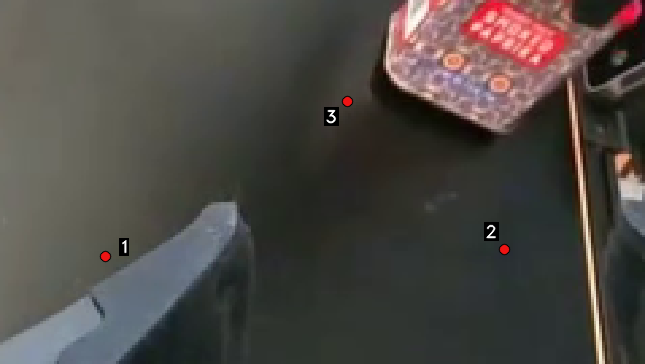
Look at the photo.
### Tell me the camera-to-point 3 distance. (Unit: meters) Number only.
0.290

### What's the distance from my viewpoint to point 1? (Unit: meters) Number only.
0.228

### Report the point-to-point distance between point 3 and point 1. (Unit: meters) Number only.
0.115

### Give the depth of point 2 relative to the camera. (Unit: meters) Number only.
0.297

